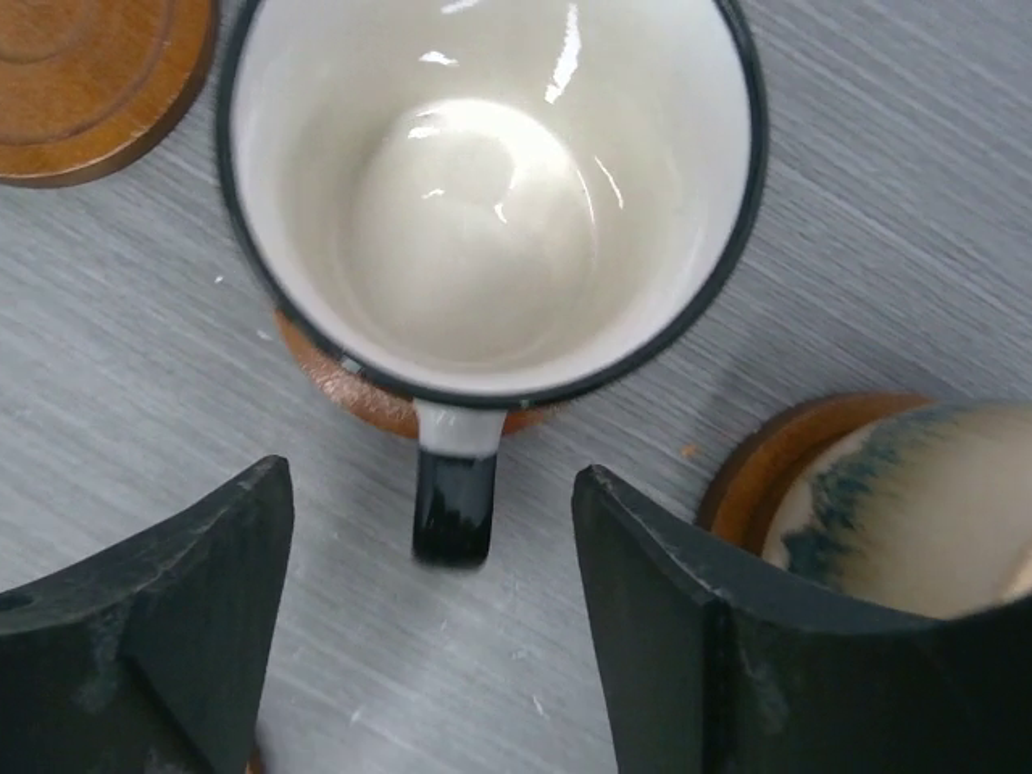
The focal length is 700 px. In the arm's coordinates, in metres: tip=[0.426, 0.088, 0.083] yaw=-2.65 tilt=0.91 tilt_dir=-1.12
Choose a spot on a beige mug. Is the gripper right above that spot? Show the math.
Beige mug: at (945, 502)
Spot straight below the gripper: (421, 462)
Gap right in the picture ~ 0.100 m
Gap up in the picture ~ -0.002 m
Picture right, in the arm's axes = (cos(yaw), sin(yaw)) = (cos(-2.65), sin(-2.65)) = (-0.882, -0.472)
Picture up, in the arm's axes = (-sin(yaw), cos(yaw)) = (0.472, -0.882)
Move = gap right * picture right + gap up * picture up = 0.100 * (-0.882, -0.472) + (-0.002) * (0.472, -0.882) = (-0.089, -0.045) m
Target = tip + move = (0.426, 0.088) + (-0.089, -0.045) = (0.337, 0.043) m
Distance to move = sqrt((-0.089)**2 + (-0.045)**2) = 0.100 m
Lined up (within 0.02 m)? 0.100 >= 0.02, so no
